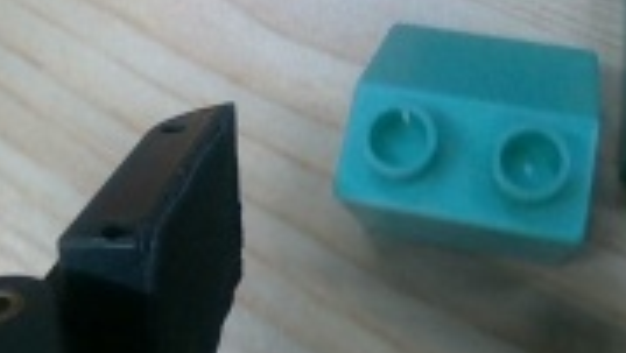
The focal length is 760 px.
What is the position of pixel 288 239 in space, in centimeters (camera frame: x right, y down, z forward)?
(-0.4, 1.0, 12.7)

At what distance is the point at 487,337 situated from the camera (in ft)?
0.384

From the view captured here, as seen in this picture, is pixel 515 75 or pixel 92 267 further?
pixel 515 75

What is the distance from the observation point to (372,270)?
0.123 metres

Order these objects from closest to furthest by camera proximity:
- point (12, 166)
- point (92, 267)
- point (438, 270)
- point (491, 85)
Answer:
point (92, 267) → point (491, 85) → point (438, 270) → point (12, 166)

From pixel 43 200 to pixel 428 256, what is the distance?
68 millimetres

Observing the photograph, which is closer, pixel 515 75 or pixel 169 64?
pixel 515 75

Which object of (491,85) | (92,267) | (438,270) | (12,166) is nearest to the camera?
(92,267)

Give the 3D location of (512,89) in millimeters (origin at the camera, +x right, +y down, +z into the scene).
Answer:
(27, -12, 99)

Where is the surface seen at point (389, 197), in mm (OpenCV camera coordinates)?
(10, 3, 96)

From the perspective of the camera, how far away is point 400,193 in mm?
96

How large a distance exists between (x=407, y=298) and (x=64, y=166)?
65mm

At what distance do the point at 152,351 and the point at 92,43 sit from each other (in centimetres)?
8.6

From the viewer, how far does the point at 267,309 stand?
12.5 centimetres

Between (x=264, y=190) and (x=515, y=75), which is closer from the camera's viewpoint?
(x=515, y=75)

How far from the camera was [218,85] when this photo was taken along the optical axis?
0.445 feet

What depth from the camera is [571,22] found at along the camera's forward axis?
125mm

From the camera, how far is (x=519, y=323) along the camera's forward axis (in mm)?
116

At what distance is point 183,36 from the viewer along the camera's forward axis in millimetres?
139

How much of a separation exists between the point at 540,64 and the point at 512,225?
29mm

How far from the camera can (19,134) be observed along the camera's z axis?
14.2cm

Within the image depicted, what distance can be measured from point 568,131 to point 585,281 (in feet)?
0.115
